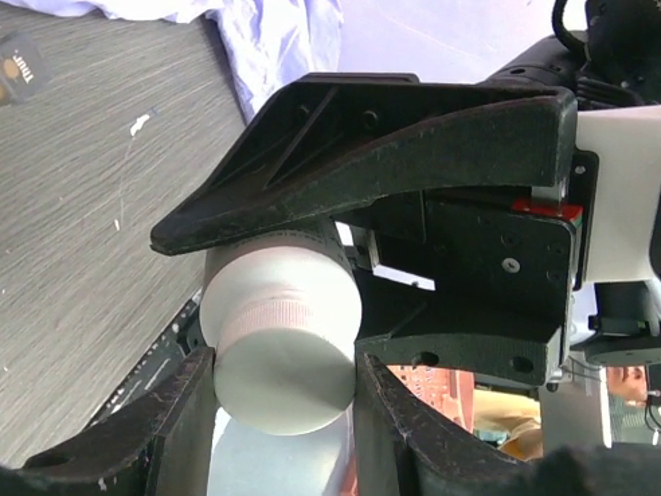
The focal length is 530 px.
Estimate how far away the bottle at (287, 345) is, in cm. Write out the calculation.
True size: about 5.7 cm
Edges: (264, 236), (306, 432)
Size in the image = sqrt((306 - 264)^2 + (432 - 236)^2) = 200 px
Distance = focal length * true size / size in the image = 530 * 5.7 / 200 = 15.1 cm
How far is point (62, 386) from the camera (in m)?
0.34
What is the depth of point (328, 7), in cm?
61.5
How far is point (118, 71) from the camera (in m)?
0.40
